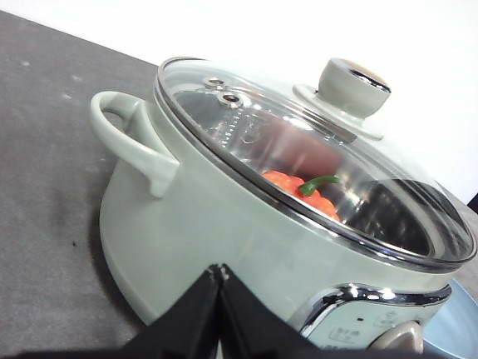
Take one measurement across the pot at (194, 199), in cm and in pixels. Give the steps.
True size: about 26.2 cm
Edges: (102, 202), (451, 204)
Apparent size = sqrt((451 - 102)^2 + (204 - 202)^2) = 349 px
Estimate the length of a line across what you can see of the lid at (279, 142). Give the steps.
True size: about 21.8 cm
Edges: (162, 65), (460, 262)
Apparent size = sqrt((460 - 162)^2 + (262 - 65)^2) = 357 px
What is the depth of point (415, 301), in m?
0.20
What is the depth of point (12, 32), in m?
0.56
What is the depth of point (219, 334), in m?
0.12
